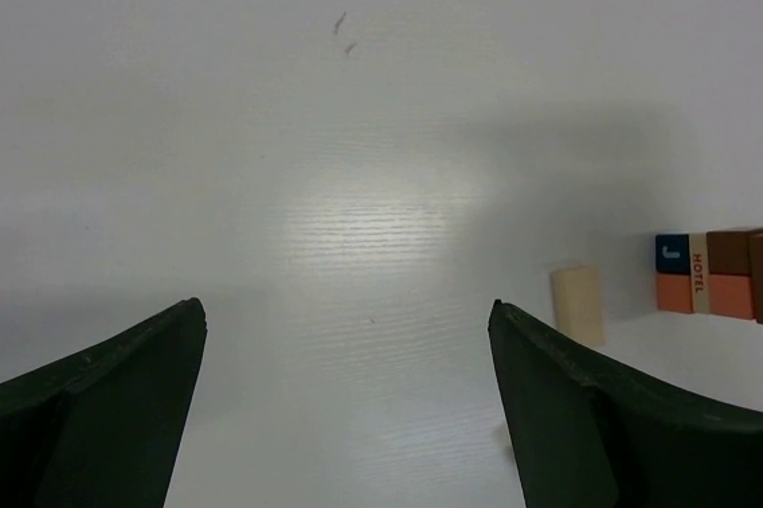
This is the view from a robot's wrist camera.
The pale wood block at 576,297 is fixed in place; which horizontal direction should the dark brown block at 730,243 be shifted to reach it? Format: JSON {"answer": "left"}
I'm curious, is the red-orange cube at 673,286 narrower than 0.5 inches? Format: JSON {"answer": false}
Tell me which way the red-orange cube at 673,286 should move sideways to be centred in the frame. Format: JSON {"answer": "left"}
